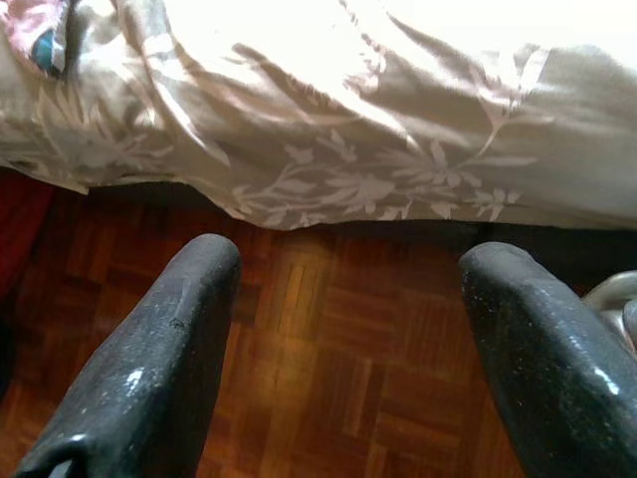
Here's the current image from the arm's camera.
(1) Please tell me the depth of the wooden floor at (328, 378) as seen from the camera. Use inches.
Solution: Somewhere near 27.3 inches.
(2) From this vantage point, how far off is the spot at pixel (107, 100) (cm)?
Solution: Estimated at 37.2 centimetres.
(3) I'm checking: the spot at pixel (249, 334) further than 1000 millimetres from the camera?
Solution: no
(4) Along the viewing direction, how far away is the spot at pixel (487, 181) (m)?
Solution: 0.291 metres from the camera.
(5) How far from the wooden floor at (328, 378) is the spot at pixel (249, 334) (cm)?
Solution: Approximately 17.6 centimetres.
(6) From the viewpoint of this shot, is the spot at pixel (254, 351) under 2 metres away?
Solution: yes
